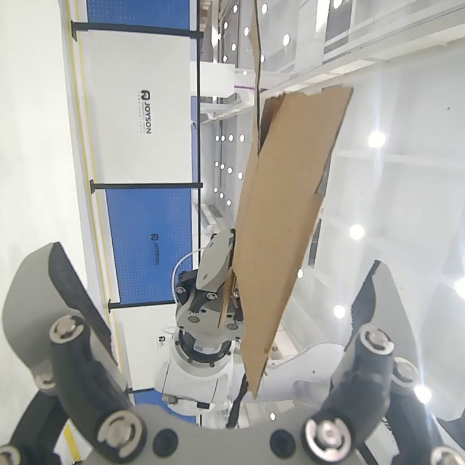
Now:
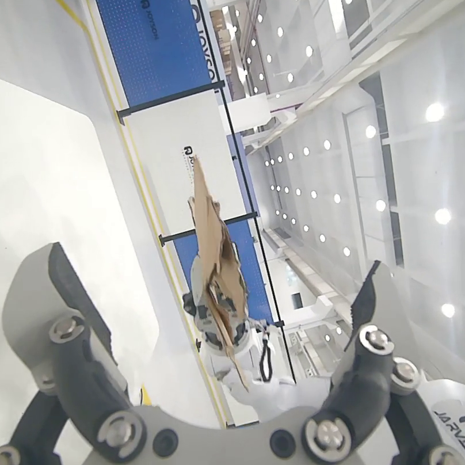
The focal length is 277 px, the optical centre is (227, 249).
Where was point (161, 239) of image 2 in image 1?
[92, 184]
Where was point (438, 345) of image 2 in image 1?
[325, 339]
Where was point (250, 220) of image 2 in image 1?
[193, 190]
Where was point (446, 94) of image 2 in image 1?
[390, 126]
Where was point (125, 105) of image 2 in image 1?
[83, 18]
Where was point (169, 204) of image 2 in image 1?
[109, 148]
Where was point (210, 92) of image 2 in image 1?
[186, 41]
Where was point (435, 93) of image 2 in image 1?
[381, 122]
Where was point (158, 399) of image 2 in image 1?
hidden
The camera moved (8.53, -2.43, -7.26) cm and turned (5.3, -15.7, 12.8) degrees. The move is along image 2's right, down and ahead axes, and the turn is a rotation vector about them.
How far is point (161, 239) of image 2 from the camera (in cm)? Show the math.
Same point in image 1: (92, 184)
Lens distortion: small
Without the rotation = (92, 184) rotated by (-5.3, 15.7, -12.8) degrees = (170, 235)
Disparity in x = 170 - 161 = 9 px, too small to triangulate
Depth by eye ≈ 324.4 cm
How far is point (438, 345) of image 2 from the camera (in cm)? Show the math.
Same point in image 1: (325, 339)
Lens distortion: too large to triangulate
Depth by eye ≈ 479.2 cm
